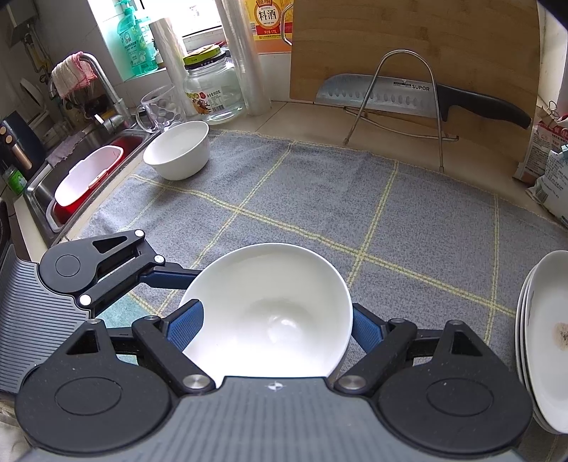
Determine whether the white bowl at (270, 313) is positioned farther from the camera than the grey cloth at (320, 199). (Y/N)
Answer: N
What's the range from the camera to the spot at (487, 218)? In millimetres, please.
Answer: Roughly 237 mm.
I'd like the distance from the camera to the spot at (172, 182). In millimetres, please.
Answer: 383 mm.
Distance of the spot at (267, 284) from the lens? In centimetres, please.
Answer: 17.0 cm, roughly.
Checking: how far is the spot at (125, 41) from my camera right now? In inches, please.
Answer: I'd estimate 20.9 in.
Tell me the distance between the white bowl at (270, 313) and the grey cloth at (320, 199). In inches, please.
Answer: Best guess: 6.8 in.
